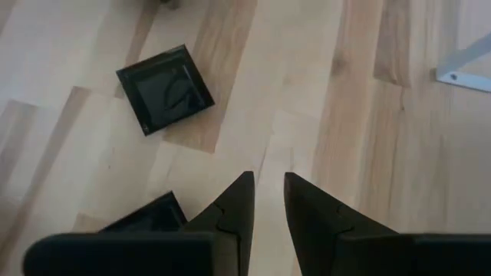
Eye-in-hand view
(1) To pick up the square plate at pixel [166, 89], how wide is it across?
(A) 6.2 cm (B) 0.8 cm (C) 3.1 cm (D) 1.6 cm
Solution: (A)
